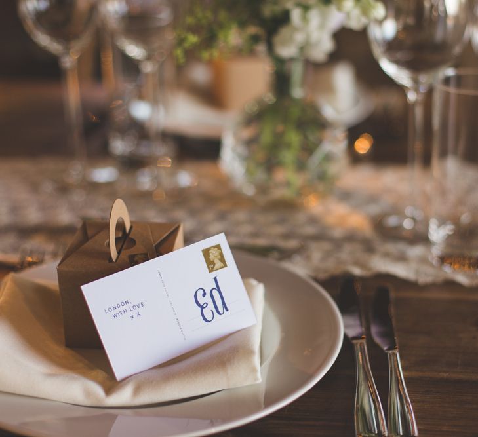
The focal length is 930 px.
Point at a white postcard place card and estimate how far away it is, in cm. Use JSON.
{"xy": [169, 306], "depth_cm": 61.9}
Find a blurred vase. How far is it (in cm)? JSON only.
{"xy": [284, 143], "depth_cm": 103.5}
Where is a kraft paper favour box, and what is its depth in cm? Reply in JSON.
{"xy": [101, 265], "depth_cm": 62.5}
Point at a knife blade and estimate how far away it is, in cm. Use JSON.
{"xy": [351, 308], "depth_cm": 72.9}
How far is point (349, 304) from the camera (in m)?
0.735
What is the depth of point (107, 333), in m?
0.604
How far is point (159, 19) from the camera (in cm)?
103.5
